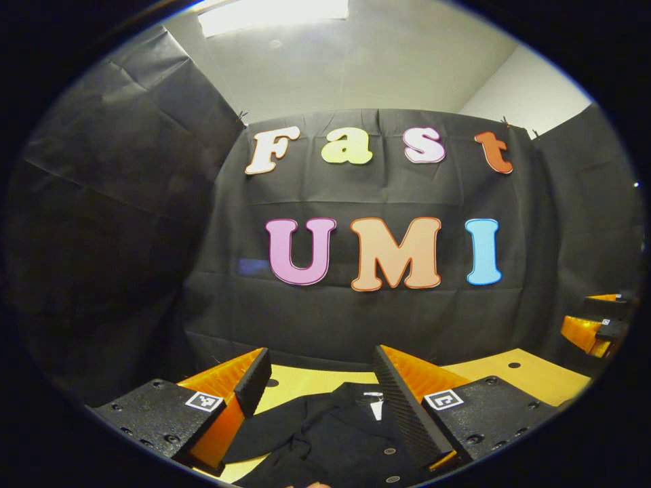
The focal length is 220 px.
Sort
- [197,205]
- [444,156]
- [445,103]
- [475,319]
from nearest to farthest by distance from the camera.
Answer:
[475,319], [444,156], [197,205], [445,103]

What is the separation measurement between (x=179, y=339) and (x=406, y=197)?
1.240 m

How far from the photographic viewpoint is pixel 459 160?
0.705m

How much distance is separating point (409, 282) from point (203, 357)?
103.1cm

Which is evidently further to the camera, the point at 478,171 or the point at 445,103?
the point at 445,103

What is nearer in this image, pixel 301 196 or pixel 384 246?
pixel 384 246

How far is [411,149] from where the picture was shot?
0.769 meters

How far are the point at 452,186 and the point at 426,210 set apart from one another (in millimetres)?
171

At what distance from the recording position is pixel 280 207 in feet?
2.881

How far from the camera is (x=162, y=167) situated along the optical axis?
0.560 metres

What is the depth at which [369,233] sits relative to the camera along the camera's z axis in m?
0.756

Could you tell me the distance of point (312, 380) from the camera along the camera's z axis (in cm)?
53.9

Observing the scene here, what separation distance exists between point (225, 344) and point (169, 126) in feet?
3.505

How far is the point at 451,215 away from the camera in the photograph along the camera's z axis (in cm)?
69.6

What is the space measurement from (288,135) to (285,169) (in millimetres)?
254

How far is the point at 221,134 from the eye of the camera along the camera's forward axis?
85.8 centimetres

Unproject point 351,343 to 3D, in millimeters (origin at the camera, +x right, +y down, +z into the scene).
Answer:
(100, 427, 731)

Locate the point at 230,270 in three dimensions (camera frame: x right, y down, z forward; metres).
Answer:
(-0.421, 0.135, 0.885)

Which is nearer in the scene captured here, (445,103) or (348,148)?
(348,148)

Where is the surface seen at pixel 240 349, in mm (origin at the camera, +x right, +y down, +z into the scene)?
(-383, 540, 808)

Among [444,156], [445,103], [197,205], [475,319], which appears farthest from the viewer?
[445,103]

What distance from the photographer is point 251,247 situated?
2.876 ft

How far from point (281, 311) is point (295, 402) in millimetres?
438
